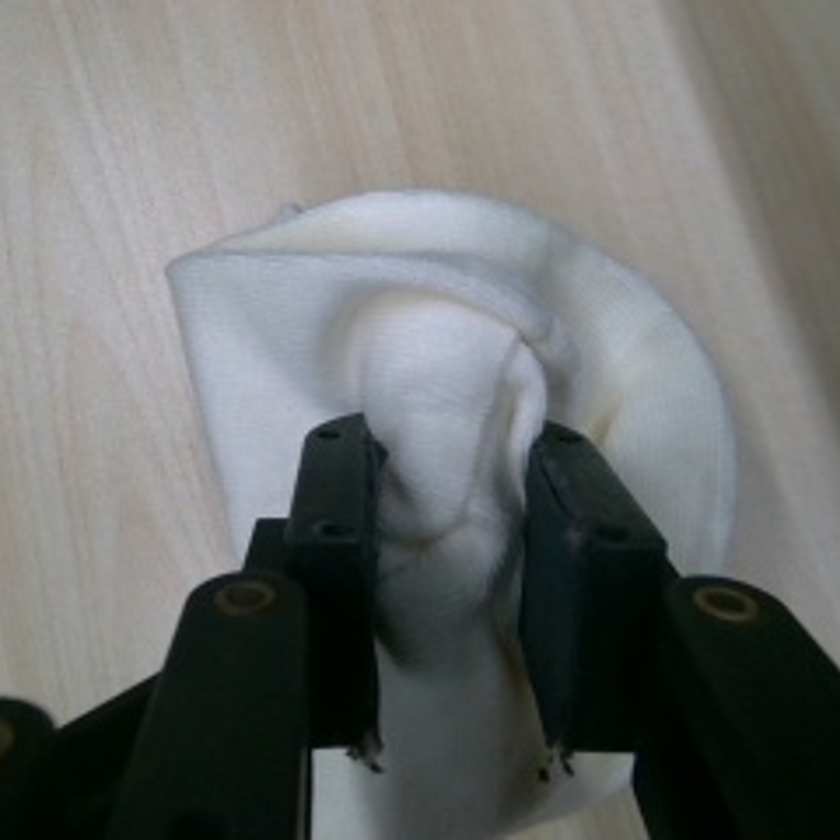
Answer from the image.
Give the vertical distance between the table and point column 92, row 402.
Point column 92, row 402 is 0.000 m above the table.
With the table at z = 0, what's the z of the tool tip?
The fingertips are 0.042 m off the table.
